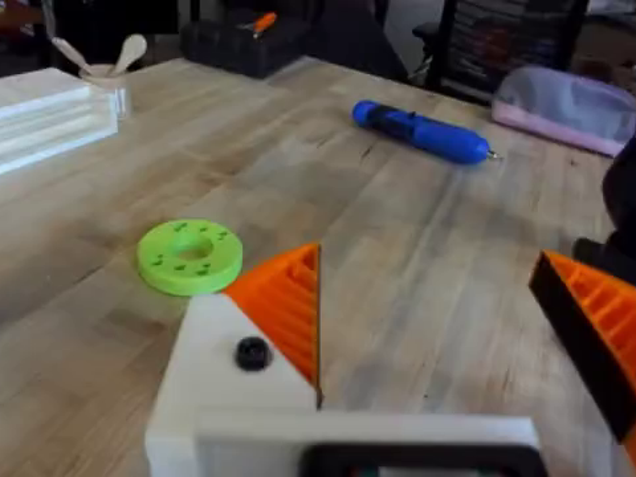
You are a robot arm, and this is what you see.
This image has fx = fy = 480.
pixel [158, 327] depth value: 37.4 centimetres
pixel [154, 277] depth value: 40.0 centimetres
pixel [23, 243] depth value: 43.3 centimetres
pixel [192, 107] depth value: 72.9 centimetres
